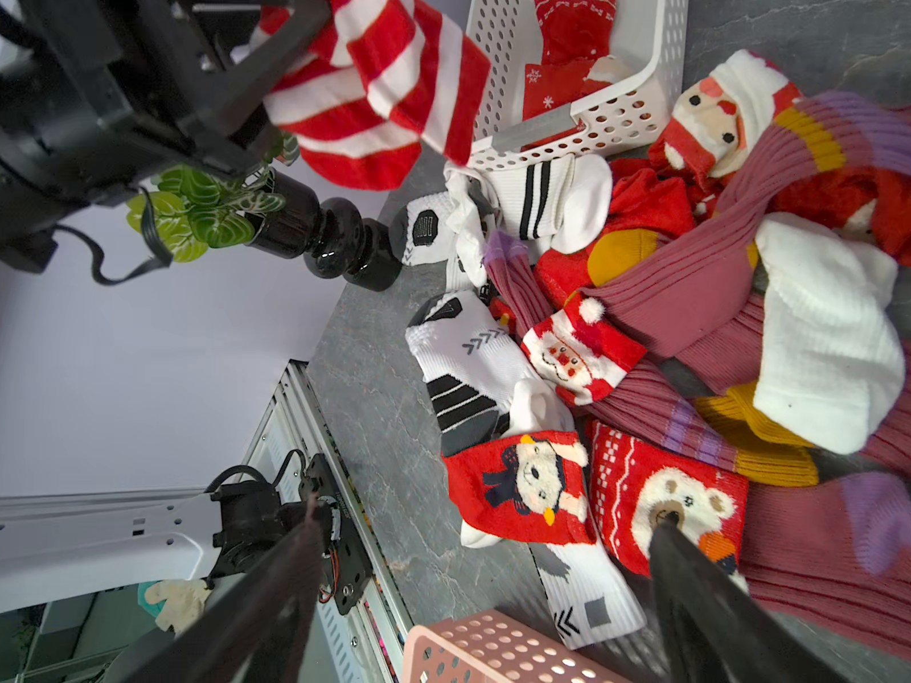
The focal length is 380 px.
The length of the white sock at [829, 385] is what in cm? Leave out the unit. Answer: 10.9
